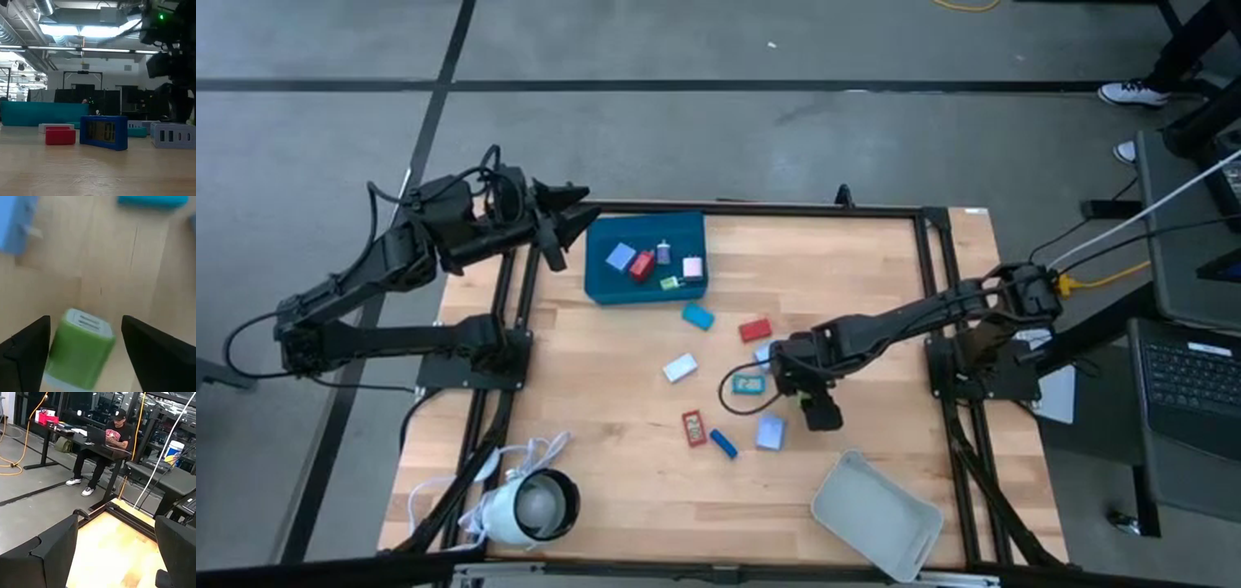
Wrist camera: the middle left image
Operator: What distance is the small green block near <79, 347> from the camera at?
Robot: Looks like 3.3 in.
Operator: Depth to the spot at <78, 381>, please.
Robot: Somewhere near 3.5 in.
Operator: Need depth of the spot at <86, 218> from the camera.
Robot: 4.3 in.
